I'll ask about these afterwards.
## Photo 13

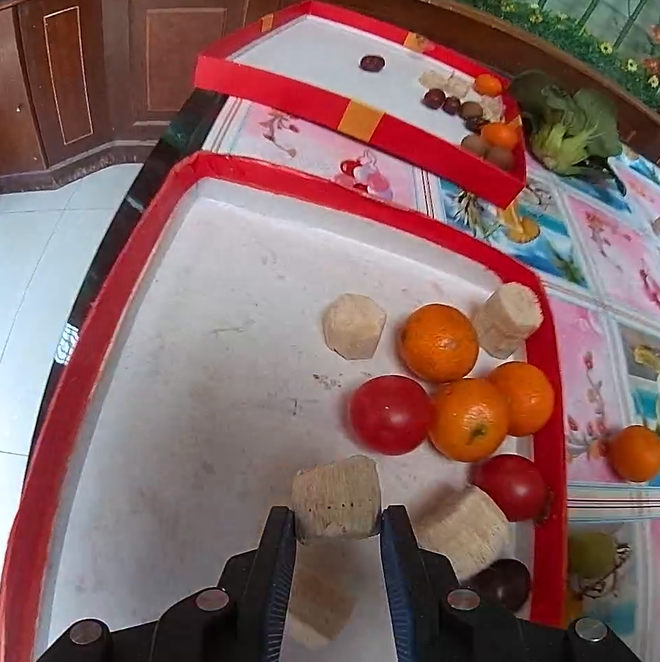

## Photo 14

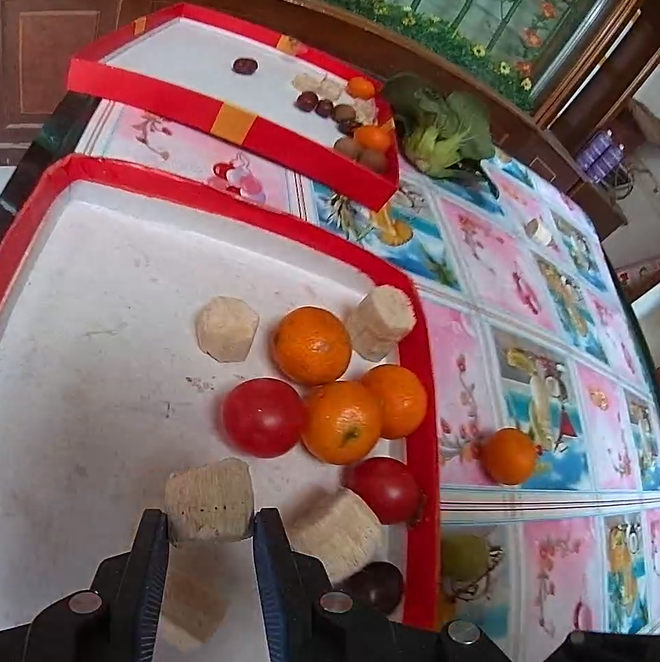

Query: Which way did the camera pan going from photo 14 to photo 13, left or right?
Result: left
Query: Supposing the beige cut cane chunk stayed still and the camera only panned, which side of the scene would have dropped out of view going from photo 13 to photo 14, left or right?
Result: left
